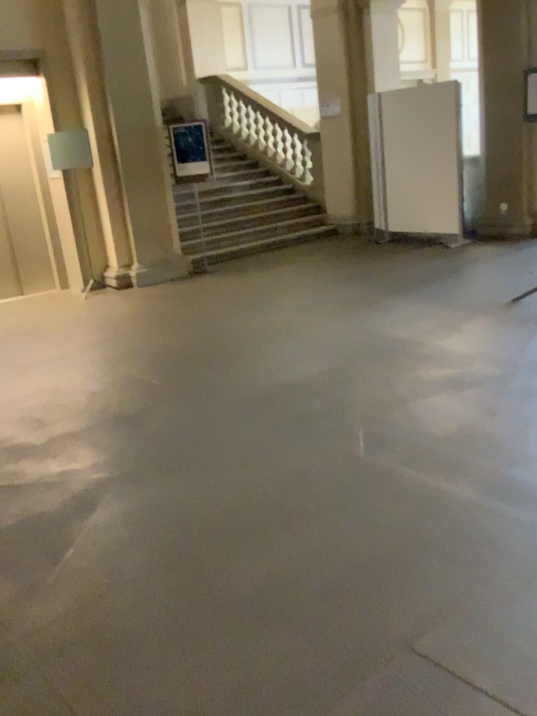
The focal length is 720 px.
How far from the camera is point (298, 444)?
145 inches

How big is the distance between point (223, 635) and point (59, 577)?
30.7 inches

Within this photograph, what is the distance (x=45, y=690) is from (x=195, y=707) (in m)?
0.48

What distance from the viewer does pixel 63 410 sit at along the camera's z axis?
4574mm

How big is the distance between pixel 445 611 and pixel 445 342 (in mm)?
2891

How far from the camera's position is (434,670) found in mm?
2078

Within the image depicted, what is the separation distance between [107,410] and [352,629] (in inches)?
102

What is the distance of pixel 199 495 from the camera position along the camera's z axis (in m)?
3.26

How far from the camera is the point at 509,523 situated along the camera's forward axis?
2.77 m

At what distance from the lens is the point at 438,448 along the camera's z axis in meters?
3.46

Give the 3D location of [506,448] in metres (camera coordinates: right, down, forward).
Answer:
(1.12, 0.43, 3.38)

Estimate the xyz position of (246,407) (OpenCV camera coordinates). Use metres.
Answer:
(-0.13, 0.29, 4.26)

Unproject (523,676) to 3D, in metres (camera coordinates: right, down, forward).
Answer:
(0.71, 0.89, 2.01)

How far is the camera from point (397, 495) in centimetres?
307

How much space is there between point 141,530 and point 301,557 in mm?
732

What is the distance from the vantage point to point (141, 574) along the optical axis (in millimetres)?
2707

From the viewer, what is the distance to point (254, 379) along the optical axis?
4.71 m
